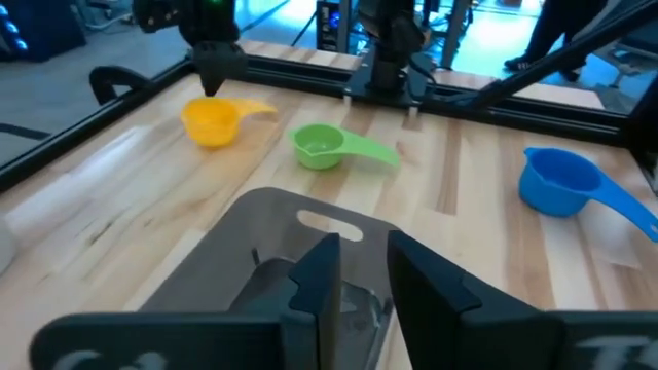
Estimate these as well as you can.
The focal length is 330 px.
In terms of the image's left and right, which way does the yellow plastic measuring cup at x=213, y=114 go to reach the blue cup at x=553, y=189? Right
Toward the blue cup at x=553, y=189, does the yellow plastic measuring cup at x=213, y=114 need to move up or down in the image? Down
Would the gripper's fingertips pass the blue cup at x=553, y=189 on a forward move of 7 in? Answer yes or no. No
